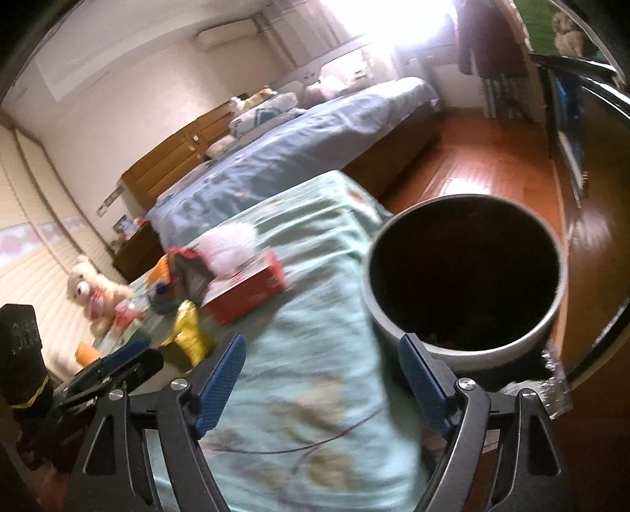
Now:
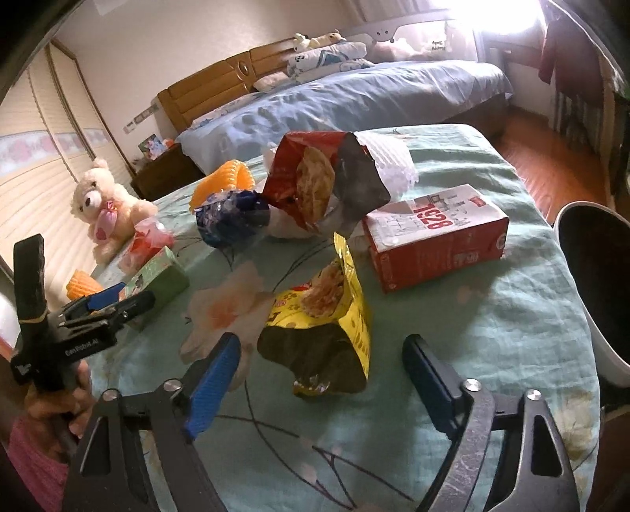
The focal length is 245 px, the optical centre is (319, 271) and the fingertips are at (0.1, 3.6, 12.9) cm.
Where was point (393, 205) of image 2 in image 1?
[224, 275]
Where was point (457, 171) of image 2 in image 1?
[291, 228]
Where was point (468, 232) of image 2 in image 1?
[246, 283]
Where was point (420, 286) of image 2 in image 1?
[240, 318]
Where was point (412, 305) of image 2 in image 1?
[234, 330]
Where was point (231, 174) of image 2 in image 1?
[164, 266]
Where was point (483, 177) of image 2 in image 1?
[307, 227]
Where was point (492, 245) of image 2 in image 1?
[266, 286]
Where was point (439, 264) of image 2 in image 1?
[241, 304]
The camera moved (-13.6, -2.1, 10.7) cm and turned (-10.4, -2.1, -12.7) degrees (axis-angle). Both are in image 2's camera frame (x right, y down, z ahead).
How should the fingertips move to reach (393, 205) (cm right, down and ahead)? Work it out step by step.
Match in image 1: (224, 275)
Lens distortion: too large to triangulate
Depth ≈ 14.5 cm
Right of the camera ≈ 4.6 cm
Down from the camera ≈ -4.1 cm
Offset = (right, down, depth) - fingertips = (4.6, -4.1, 14.5) - (0.1, 3.6, 12.9) = (4.5, -7.7, 1.6) cm
Between the fingers? no
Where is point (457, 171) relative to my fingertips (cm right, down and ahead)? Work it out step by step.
Match in image 1: (291, 228)
Lens distortion: too large to triangulate
Depth ≈ 18.9 cm
Right of the camera ≈ 13.0 cm
Down from the camera ≈ -9.4 cm
Offset = (right, down, depth) - fingertips = (13.0, -9.4, 18.9) - (0.1, 3.6, 12.9) = (12.9, -13.0, 6.0) cm
Between the fingers? no
